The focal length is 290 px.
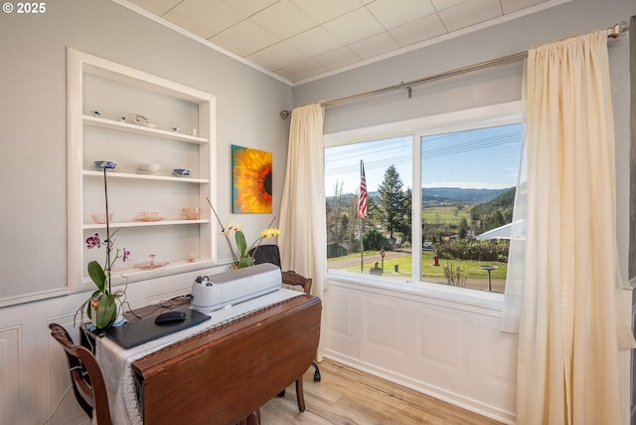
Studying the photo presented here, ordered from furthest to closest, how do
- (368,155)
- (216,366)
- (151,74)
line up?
(368,155), (151,74), (216,366)

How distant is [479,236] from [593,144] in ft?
2.87

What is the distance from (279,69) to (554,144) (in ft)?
7.37

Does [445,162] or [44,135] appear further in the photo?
[445,162]

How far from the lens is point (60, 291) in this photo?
1.61 metres

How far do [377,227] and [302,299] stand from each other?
1.11m

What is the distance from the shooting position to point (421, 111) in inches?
90.3

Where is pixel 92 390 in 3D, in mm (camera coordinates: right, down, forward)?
(-878, 694, 1138)

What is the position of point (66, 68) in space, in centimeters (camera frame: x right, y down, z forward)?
(-140, -80, 162)

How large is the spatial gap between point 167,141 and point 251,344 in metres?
1.62

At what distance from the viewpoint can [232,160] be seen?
2.49m

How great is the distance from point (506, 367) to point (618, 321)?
0.68m

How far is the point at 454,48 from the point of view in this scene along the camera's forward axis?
2.15 meters

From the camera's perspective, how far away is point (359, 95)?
2492 mm

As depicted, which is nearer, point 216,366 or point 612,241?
point 216,366

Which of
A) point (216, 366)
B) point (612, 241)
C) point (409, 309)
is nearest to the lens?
point (216, 366)

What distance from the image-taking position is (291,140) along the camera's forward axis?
2850mm

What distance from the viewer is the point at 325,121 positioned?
2.83 metres

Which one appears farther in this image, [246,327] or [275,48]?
[275,48]

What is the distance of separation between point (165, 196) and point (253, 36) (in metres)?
1.38

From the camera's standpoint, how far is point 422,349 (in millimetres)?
2275

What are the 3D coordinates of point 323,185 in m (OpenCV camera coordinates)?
(0.05, -0.25, 2.75)

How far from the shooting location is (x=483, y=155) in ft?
7.22
